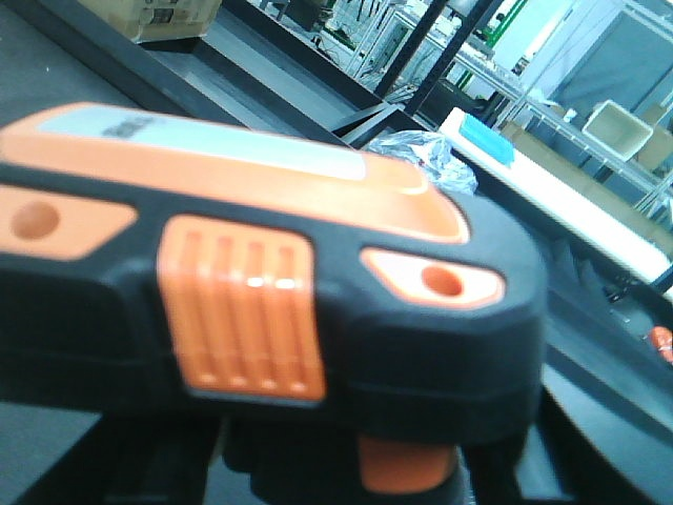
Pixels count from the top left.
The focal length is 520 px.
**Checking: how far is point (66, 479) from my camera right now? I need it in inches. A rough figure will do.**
3

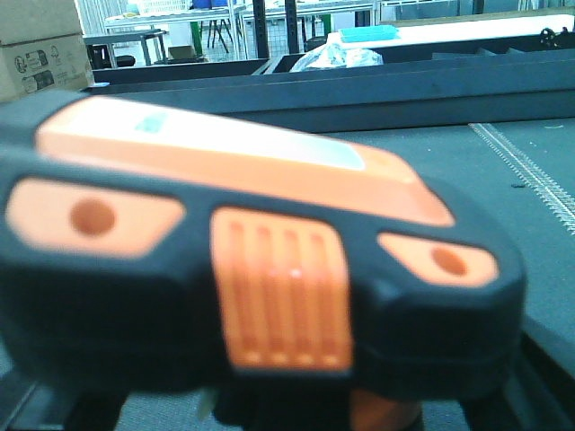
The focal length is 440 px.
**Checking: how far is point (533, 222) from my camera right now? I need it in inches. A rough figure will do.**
15

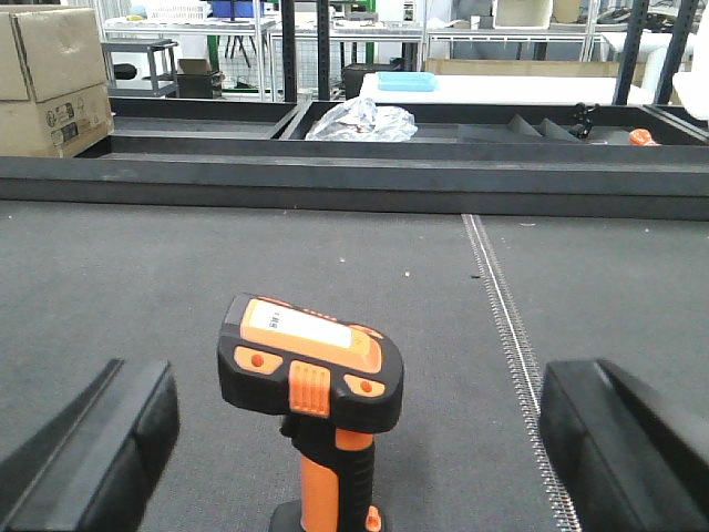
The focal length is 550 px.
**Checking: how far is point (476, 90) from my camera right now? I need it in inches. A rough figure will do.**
87

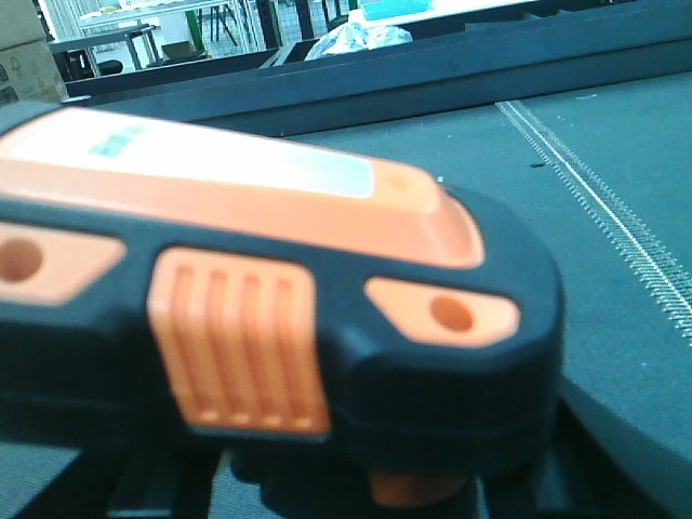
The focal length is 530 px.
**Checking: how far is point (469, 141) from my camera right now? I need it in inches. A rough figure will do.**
23

